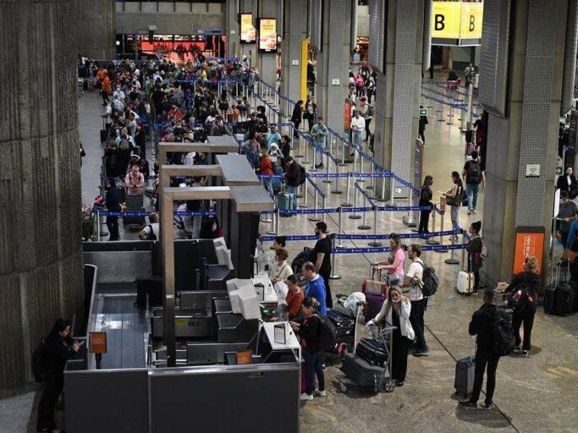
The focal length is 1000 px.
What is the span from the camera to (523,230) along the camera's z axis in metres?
16.8

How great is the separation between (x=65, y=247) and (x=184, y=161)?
10.8 metres

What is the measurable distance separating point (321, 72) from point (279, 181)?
11222 mm

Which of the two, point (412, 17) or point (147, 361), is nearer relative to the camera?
point (147, 361)

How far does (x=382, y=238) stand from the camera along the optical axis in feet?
61.0

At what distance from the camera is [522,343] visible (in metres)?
14.4

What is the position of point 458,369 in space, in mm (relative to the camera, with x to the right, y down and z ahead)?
(2144, 1945, 12710)

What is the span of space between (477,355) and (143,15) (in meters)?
56.6

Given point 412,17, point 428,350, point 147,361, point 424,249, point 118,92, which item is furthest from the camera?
point 118,92

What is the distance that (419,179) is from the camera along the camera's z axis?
23.0 metres

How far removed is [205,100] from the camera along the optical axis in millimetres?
35150

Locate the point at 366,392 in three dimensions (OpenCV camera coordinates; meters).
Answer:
(0.99, 2.27, 12.95)

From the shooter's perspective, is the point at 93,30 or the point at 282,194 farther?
the point at 93,30

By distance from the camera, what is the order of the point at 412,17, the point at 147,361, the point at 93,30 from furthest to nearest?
the point at 93,30 > the point at 412,17 > the point at 147,361

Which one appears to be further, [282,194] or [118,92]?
[118,92]

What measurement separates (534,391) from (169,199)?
5359 millimetres

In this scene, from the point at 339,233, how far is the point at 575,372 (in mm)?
6700

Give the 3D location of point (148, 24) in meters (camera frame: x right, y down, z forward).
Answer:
(-9.17, -12.57, 65.70)

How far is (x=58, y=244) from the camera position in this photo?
516 inches

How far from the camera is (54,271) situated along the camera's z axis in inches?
515

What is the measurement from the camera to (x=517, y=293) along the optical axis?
45.3ft

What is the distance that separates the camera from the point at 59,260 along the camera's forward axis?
13.2 m

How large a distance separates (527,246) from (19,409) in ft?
28.8
